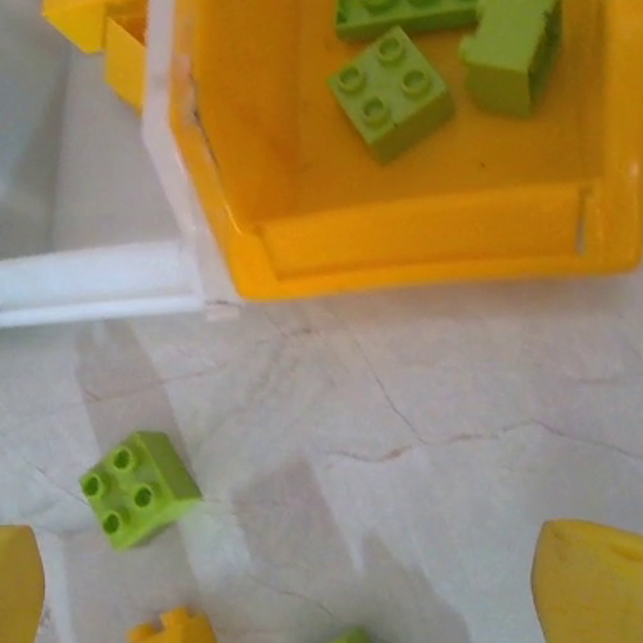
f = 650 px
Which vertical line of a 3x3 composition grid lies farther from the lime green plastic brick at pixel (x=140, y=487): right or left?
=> Right
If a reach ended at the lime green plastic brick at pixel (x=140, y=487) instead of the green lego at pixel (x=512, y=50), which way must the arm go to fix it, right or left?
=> Right
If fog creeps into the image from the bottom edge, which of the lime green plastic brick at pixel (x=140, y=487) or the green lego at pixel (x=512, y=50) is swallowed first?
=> The lime green plastic brick
